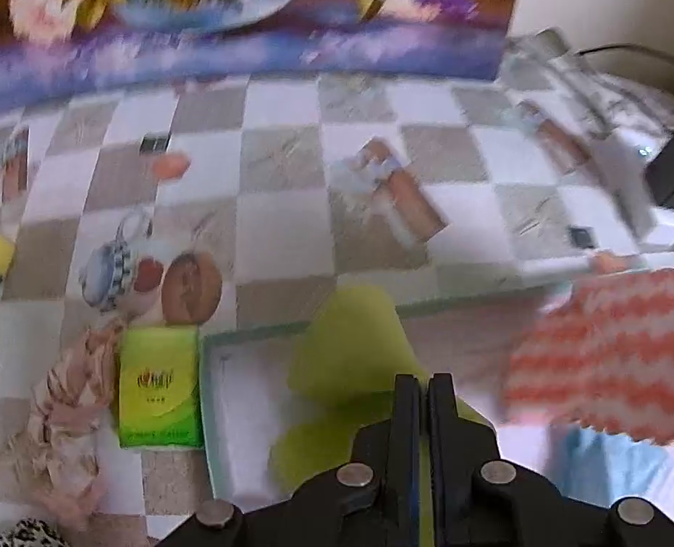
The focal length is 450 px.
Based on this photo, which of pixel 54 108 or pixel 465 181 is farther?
pixel 54 108

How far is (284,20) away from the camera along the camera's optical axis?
339mm

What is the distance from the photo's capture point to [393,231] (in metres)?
0.291

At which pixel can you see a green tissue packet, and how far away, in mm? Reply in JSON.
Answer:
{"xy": [162, 386], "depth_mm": 211}

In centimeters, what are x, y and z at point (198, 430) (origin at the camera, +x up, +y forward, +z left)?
(-7.7, 20.5, 7.1)

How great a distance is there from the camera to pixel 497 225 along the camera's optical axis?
299 millimetres

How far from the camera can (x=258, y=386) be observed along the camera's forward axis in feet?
0.765

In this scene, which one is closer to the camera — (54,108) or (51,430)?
(51,430)

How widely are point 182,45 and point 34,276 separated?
0.748ft

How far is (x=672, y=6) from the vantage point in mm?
370

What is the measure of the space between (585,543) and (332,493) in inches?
1.83

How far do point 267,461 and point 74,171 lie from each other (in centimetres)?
26.9

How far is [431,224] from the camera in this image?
295 millimetres

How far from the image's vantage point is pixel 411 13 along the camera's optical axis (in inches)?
13.45

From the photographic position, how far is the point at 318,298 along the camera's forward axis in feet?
0.871

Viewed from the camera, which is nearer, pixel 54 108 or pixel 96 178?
pixel 96 178

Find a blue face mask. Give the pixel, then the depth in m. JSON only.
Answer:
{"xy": [619, 464], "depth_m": 0.182}

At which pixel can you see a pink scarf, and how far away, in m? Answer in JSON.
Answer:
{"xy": [71, 404], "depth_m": 0.201}

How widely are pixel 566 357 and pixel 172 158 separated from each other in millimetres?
297

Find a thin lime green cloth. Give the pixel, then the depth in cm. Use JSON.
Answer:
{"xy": [347, 354], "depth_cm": 15.0}

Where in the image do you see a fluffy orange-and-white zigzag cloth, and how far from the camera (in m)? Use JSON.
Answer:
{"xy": [670, 362], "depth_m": 0.130}

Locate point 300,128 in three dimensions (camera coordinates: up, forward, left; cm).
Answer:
(11.3, 33.6, 3.1)
